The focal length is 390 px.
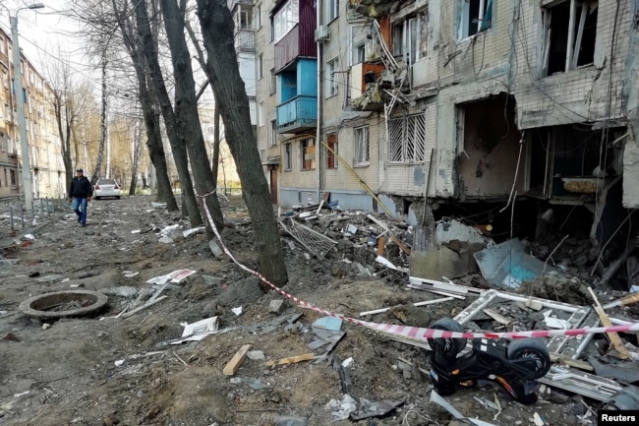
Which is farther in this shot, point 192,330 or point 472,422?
point 192,330

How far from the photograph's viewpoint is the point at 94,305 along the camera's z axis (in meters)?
5.60

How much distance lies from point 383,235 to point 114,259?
6.31m

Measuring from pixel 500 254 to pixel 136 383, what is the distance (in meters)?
6.83

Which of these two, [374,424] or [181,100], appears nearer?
[374,424]

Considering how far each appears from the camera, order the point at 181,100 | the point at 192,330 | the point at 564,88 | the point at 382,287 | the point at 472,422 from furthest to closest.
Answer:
1. the point at 181,100
2. the point at 564,88
3. the point at 382,287
4. the point at 192,330
5. the point at 472,422

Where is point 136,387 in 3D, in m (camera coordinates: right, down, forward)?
(-1.62, 1.54, 3.45)

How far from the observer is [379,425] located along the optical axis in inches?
111

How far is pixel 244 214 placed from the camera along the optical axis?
16.4 m

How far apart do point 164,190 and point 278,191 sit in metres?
6.63

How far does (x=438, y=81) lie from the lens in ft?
33.9

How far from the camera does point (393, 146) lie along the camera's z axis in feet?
40.8

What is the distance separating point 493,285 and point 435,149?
15.4 ft

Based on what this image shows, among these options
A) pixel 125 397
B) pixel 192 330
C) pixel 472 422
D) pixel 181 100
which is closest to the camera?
pixel 472 422

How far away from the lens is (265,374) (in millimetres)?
3516

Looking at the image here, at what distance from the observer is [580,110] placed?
697 centimetres

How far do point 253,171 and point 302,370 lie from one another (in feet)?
8.98

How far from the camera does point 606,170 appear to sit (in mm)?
7664

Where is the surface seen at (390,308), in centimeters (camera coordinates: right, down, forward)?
(84, 113, 463)

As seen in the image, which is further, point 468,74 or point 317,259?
point 468,74

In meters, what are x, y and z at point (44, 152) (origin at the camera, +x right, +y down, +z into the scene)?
(-32.92, -7.30, 46.84)

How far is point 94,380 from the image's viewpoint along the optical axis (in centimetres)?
379

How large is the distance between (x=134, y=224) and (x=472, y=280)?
463 inches
